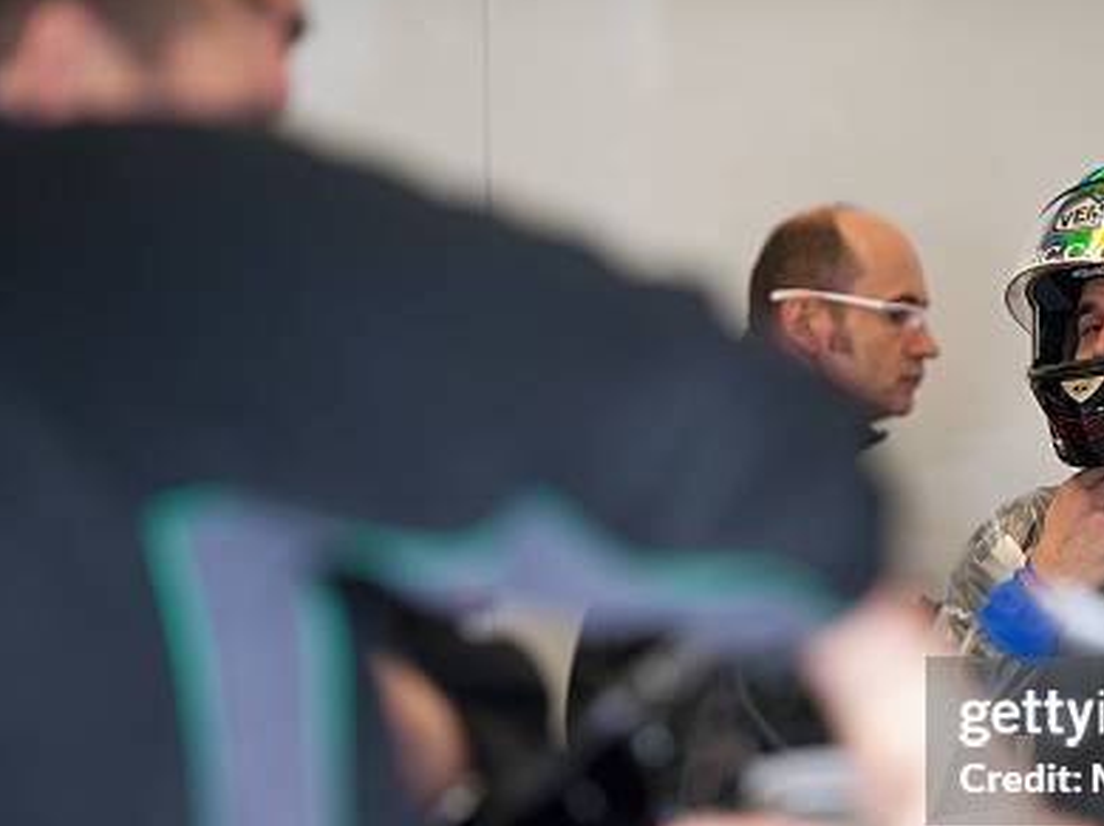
**How far away from the viewer does the surface at column 479, row 388 sit?**
1.83 m

**Between the surface at column 675, row 697 and the eyeglasses at column 864, row 304, what's closest to the camera?**
the surface at column 675, row 697

**What's the camera depth reading for the surface at column 864, row 123?**
2.64 m

**How far from the camera would you say the surface at column 709, row 140 is?**
2.57 m

**Give me the direct distance from the surface at column 864, row 123 to the eyeglasses at column 864, row 304.**
0.16 m

